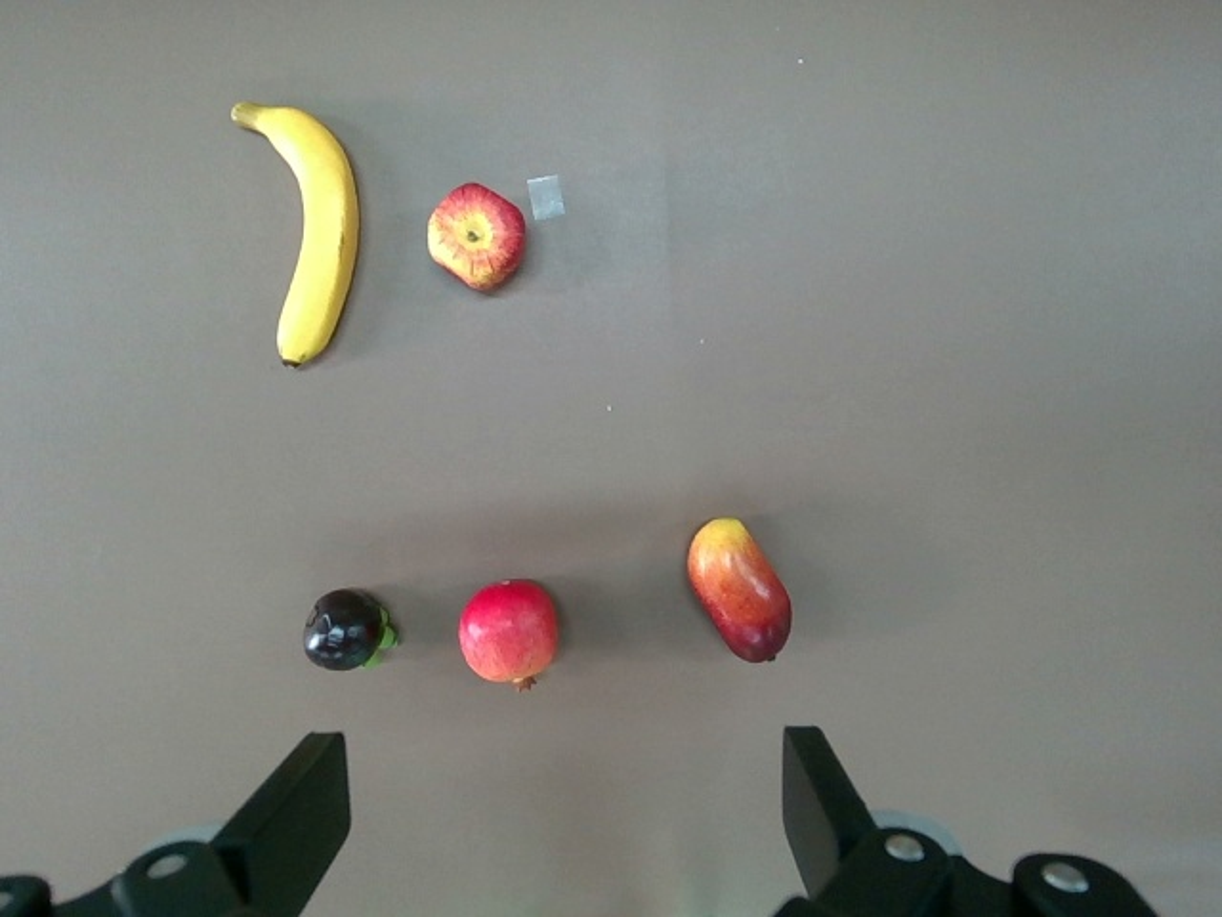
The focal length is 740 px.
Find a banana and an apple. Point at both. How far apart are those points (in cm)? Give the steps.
Banana: pixel (312, 151), depth: about 52.3 cm
Apple: pixel (478, 228), depth: about 51.1 cm
Gap in the image plane: about 13.5 cm
Depth gap = 52.3 - 51.1 = 1.2 cm
Distance = sqrt(gap in the image plane^2 + depth gap^2) = sqrt(13.5^2 + 1.2^2) = 13.6 cm
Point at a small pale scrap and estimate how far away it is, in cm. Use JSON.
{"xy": [545, 190], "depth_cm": 56.0}
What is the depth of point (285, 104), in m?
0.54
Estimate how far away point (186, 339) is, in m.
0.57
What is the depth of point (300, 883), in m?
0.12
